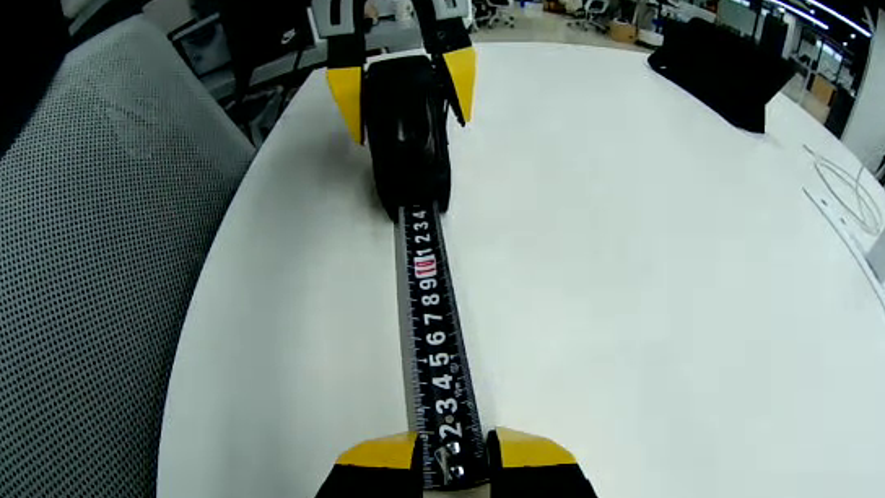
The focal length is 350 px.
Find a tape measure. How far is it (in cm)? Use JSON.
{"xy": [444, 415], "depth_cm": 12.3}
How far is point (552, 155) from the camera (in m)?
0.244
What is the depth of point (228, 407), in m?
0.134
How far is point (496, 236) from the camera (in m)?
0.192
